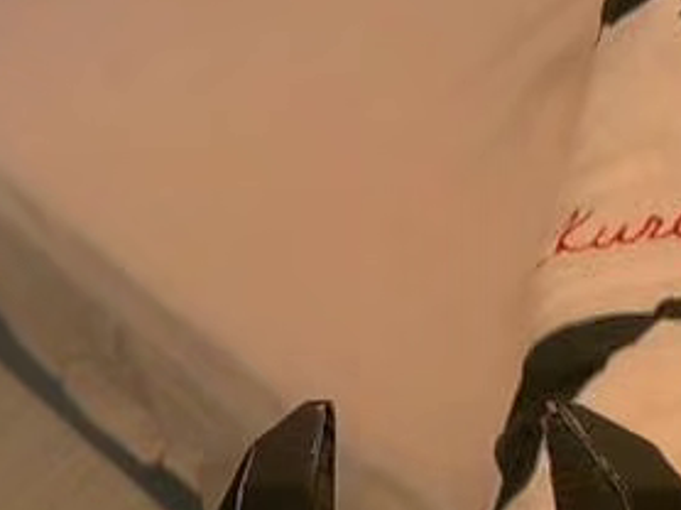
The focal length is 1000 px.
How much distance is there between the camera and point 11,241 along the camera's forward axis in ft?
2.747

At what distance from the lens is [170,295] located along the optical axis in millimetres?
687

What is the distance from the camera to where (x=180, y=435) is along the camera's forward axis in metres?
0.757

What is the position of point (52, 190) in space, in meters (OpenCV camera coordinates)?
(-0.229, -0.051, 0.805)

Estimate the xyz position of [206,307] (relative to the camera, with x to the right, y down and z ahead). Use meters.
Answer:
(-0.089, 0.036, 0.669)

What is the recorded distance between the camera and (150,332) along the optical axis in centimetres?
70.1

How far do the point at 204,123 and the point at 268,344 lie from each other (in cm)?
26.6

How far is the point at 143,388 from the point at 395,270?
24.2 cm

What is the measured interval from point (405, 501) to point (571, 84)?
378 mm

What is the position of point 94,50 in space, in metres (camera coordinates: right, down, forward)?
(-0.232, -0.192, 0.958)

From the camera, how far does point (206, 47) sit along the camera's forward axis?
3.004 ft

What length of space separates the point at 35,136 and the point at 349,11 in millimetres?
297

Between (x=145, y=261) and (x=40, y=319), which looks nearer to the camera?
(x=145, y=261)

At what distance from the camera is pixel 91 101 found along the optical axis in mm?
884

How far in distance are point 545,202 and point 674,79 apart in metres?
0.118

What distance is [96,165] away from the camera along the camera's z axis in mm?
817

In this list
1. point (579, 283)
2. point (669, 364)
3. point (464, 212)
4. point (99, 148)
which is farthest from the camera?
point (99, 148)

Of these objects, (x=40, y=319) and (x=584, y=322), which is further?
(x=40, y=319)

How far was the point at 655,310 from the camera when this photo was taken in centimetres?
45.1

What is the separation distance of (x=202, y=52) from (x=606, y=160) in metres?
0.440

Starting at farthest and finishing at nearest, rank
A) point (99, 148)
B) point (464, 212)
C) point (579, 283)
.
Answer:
point (99, 148) → point (464, 212) → point (579, 283)

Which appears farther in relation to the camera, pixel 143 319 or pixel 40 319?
pixel 40 319

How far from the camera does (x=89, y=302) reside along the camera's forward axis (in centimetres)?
76.5
